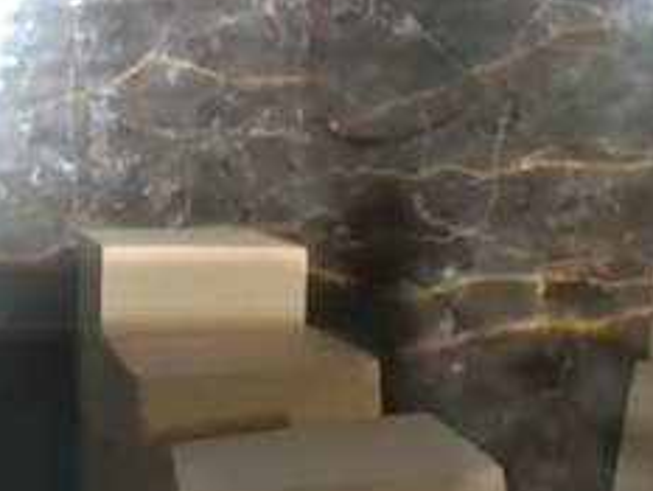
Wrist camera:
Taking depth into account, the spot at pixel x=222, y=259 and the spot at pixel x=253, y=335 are 0.8 inches apart.
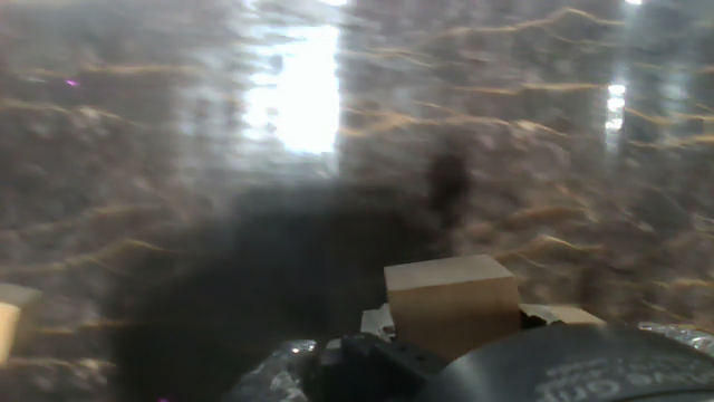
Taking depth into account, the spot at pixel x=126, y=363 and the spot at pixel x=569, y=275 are 11.1 inches apart.
